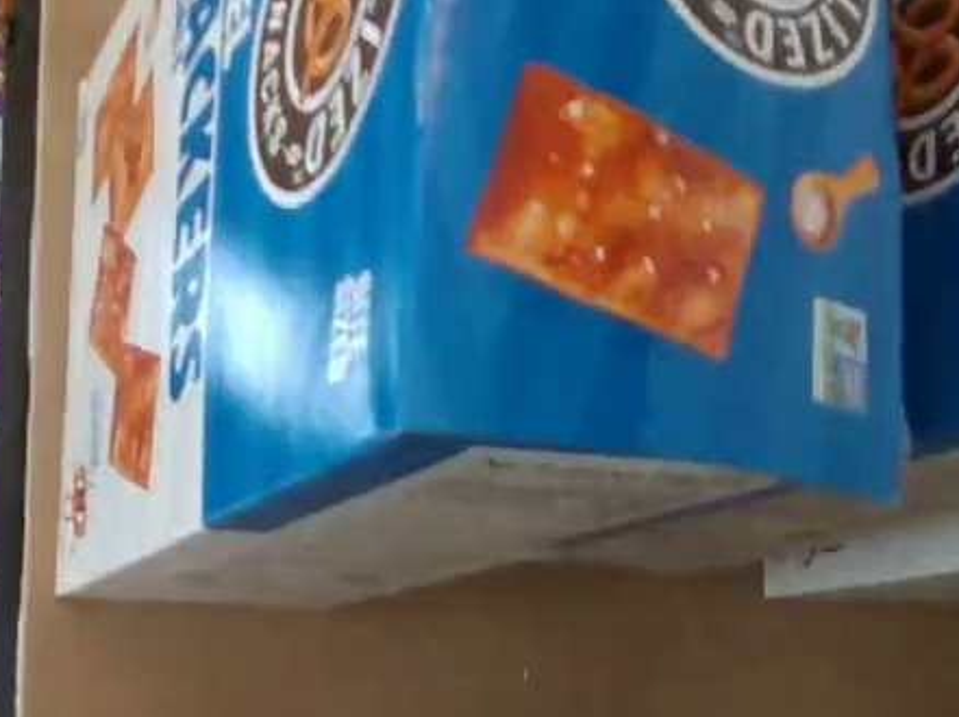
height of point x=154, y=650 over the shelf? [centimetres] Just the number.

0.0

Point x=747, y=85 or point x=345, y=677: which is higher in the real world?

point x=747, y=85

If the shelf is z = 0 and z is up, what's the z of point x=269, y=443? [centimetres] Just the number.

16.6

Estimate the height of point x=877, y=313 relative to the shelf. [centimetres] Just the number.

21.5

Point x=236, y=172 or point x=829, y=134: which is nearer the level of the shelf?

point x=236, y=172

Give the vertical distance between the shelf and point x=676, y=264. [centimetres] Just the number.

21.8

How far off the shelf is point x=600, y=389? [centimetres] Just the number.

21.6

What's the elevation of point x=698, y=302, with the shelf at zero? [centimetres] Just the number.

21.8

